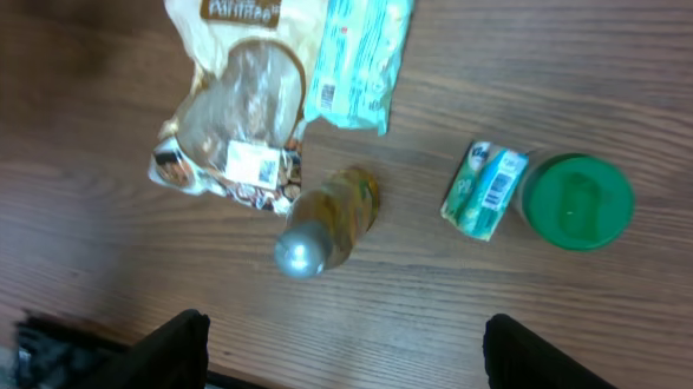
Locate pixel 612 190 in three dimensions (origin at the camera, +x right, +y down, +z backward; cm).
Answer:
(17.4, -0.3, -24.5)

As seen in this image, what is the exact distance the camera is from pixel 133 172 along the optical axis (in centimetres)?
42.8

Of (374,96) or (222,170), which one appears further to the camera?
(222,170)

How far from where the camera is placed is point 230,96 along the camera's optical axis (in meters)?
0.342

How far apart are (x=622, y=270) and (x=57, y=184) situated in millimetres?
604

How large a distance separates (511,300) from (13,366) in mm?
612

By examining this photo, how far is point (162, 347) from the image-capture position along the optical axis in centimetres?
7.1

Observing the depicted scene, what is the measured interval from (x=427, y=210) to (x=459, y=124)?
84 millimetres

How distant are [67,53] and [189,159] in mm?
202

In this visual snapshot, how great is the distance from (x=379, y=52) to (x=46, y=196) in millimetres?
430

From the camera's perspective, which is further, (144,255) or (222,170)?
(144,255)

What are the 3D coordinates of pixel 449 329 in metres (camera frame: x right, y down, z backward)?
(0.102, 0.133, -0.376)

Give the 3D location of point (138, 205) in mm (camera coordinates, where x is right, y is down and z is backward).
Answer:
(-234, 13, -435)

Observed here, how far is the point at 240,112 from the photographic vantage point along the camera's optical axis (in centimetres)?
34.5

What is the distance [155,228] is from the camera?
435mm

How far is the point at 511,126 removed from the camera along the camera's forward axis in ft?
1.081

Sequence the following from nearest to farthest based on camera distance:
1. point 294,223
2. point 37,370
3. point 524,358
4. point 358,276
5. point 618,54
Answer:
1. point 524,358
2. point 294,223
3. point 618,54
4. point 358,276
5. point 37,370

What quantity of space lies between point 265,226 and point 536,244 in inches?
10.42

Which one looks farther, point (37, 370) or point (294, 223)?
point (37, 370)

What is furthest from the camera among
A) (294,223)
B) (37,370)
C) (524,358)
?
(37,370)

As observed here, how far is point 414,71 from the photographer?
34.0 centimetres

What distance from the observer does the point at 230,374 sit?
0.448 m

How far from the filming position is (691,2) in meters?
0.284
